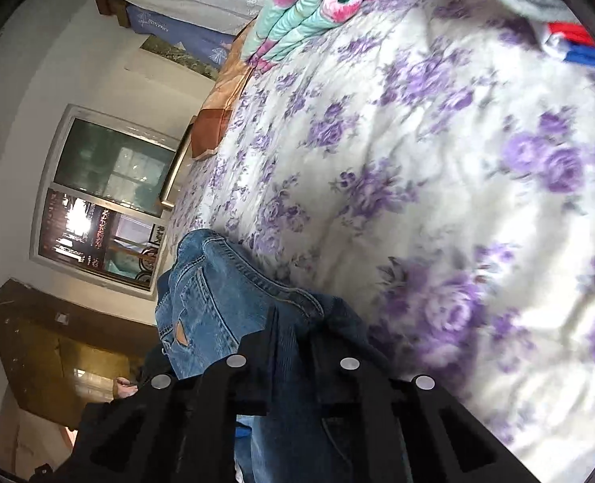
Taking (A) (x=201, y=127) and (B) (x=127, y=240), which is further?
(B) (x=127, y=240)

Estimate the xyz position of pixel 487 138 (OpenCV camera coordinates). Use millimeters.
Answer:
(98, -55, 90)

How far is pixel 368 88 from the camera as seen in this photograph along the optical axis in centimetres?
17.4

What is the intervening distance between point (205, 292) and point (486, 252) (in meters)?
0.201

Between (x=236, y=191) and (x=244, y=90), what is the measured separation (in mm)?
396

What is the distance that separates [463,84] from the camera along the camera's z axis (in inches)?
4.06

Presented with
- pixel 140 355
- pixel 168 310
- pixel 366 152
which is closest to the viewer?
pixel 366 152

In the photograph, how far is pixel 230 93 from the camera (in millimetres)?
589

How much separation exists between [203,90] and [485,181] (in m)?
1.844

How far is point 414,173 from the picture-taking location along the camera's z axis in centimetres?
12.7

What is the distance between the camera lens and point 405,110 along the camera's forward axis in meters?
0.141

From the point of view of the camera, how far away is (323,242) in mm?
164

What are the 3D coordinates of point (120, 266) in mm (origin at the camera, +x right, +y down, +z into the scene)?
(-1451, 192, 1618)

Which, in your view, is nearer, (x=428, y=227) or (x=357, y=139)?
(x=428, y=227)

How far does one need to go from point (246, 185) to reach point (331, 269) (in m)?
0.220

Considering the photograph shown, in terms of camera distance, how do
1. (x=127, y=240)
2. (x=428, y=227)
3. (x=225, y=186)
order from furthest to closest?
(x=127, y=240)
(x=225, y=186)
(x=428, y=227)

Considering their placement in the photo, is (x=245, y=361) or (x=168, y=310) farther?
(x=168, y=310)

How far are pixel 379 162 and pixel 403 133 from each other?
0.027 metres

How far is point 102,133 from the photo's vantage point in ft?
3.935

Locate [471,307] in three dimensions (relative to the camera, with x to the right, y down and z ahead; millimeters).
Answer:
(73, 27, 81)

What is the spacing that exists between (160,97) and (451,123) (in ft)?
5.943

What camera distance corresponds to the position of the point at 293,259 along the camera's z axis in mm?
184

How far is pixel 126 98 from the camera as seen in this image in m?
1.157
